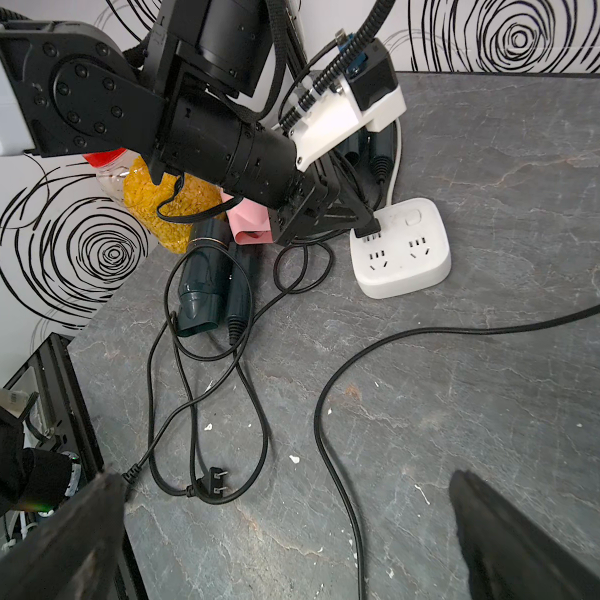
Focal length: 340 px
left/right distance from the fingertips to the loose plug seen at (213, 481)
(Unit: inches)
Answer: 3 inches to the left
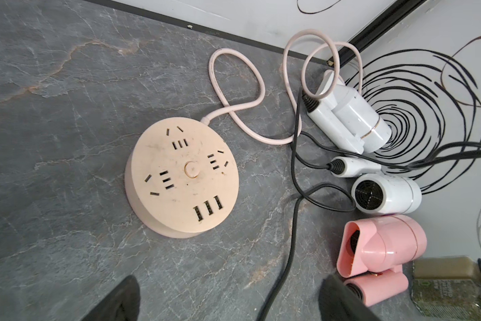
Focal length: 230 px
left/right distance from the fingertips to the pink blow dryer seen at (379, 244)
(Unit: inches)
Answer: 8 inches to the right
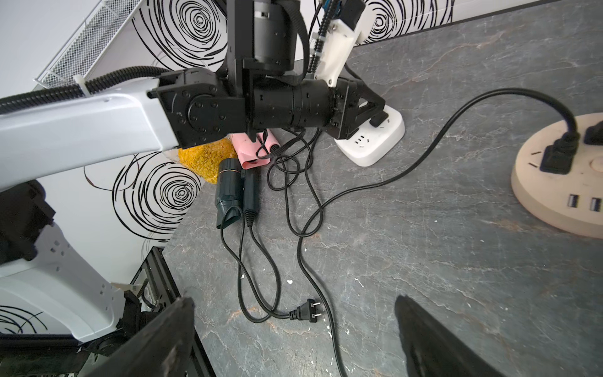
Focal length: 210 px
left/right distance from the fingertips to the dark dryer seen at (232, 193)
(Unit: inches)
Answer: 6 inches to the left
